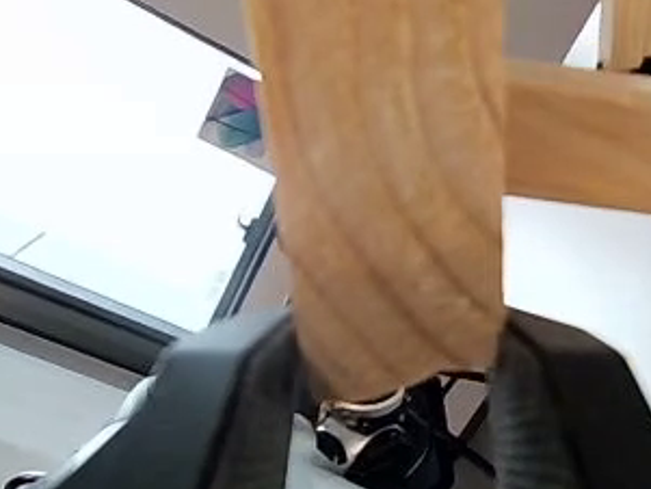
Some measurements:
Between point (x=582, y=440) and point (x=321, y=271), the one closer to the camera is point (x=582, y=440).
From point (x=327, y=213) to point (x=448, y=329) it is 22 millimeters.
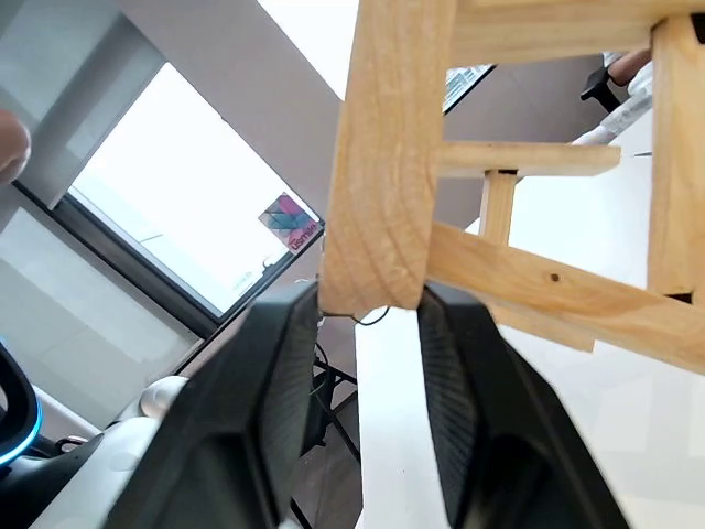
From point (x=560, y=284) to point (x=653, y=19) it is 111 millimeters.
